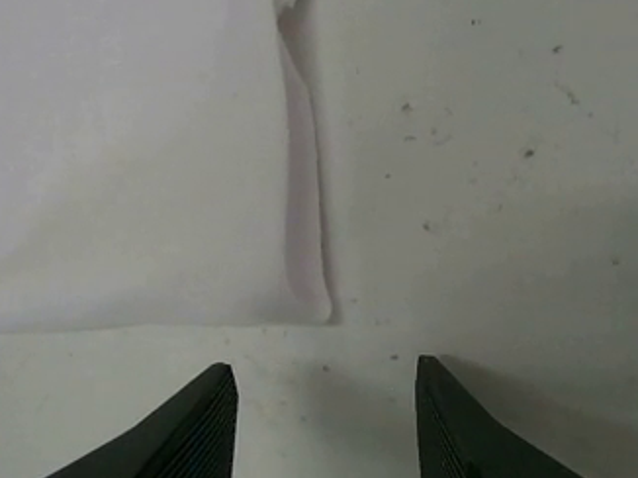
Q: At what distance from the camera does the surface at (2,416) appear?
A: 26.2 centimeters.
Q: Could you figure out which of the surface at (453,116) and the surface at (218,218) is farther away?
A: The surface at (218,218) lies farther out.
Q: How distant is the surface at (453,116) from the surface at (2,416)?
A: Just about 19.6 centimeters.
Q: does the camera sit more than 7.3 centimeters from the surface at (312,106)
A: Yep
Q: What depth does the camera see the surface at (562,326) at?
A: About 13.2 centimeters from the camera.
